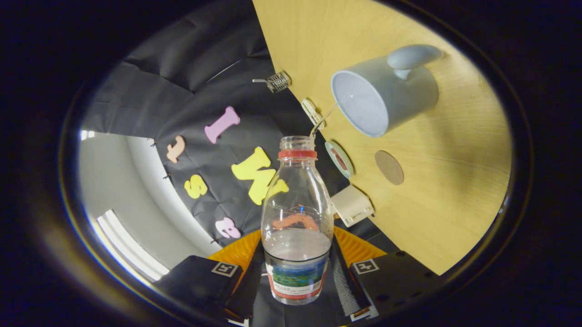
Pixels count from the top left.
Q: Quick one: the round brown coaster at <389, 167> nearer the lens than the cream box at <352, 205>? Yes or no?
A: Yes
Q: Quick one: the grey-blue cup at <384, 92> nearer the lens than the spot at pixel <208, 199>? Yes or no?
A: Yes
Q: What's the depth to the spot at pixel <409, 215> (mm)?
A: About 281mm
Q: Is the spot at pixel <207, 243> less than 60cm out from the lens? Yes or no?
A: No
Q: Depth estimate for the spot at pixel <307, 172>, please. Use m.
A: About 0.107m
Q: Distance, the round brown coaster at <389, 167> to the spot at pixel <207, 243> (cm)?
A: About 182.7cm
